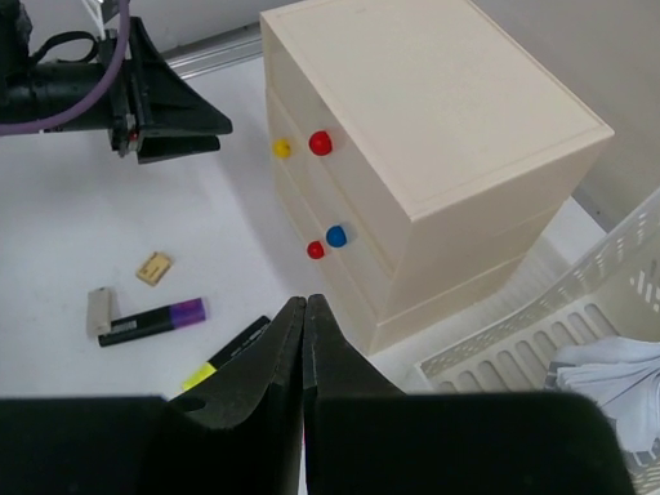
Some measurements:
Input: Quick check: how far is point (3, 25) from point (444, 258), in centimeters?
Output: 34.9 centimeters.
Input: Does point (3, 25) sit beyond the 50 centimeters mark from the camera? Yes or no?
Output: No.
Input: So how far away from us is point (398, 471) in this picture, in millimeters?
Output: 31 millimeters.
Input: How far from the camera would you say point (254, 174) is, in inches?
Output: 24.6 inches.
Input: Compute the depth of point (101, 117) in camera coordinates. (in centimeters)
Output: 42.0 centimeters.
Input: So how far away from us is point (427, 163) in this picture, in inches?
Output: 13.0 inches.
